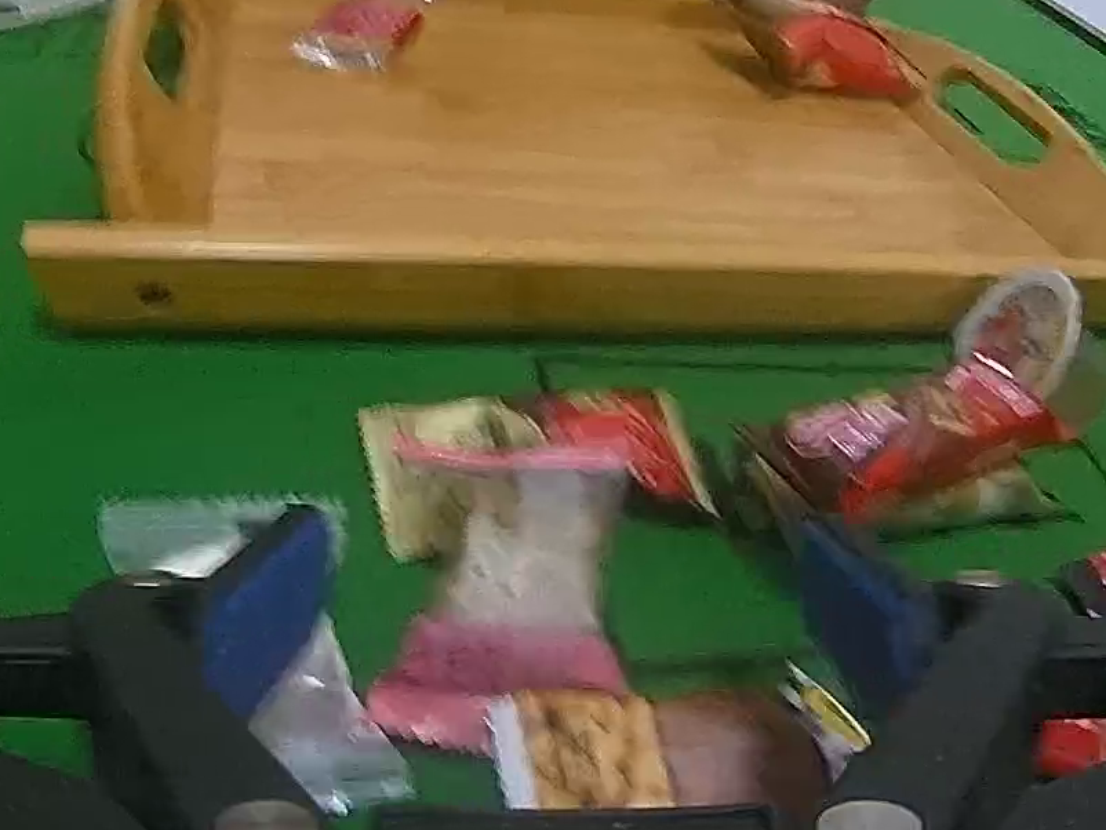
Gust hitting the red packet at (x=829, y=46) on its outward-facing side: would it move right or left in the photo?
Left.
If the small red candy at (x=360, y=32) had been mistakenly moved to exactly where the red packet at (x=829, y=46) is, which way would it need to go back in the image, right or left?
Left.
